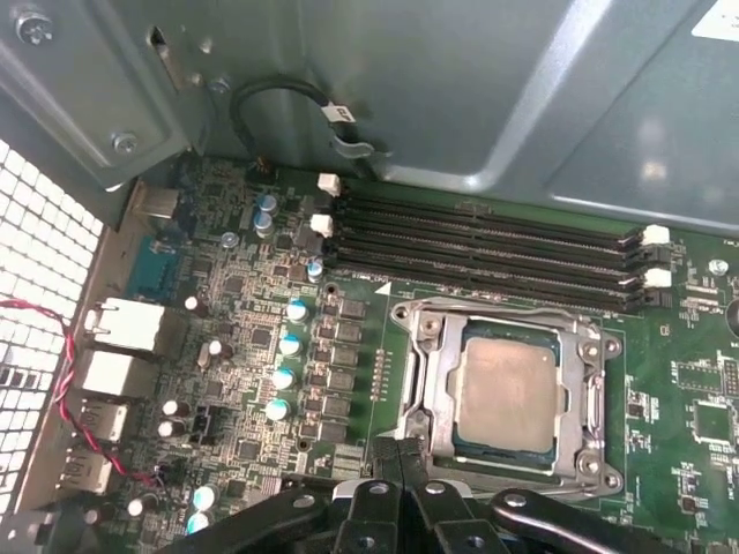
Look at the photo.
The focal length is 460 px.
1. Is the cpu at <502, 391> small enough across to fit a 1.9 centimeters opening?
No
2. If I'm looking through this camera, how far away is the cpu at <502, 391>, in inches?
7.3 inches
